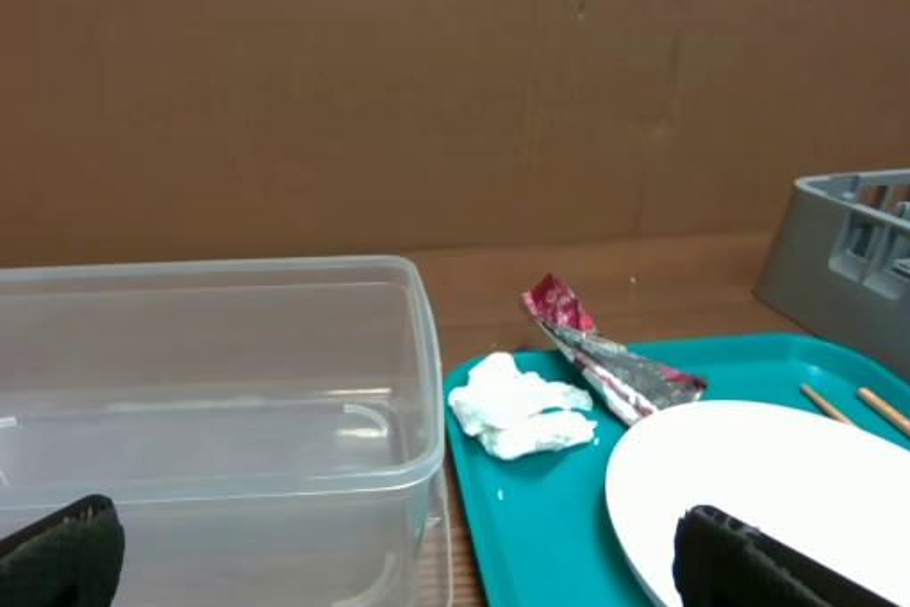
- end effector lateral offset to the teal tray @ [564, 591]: Right 8 centimetres.
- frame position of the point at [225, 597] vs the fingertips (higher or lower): Lower.
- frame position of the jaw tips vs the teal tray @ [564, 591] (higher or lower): Higher.
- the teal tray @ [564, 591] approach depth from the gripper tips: 12 centimetres.
